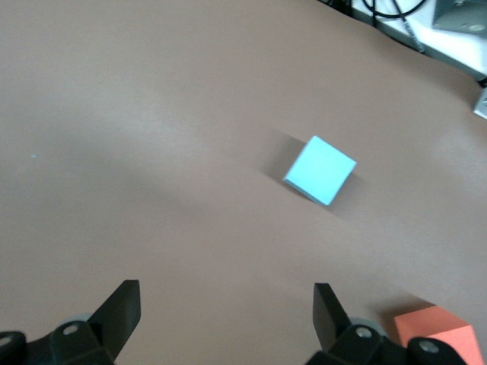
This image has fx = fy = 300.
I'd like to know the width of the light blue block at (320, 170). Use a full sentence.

The width of the light blue block at (320, 170) is 6 cm.

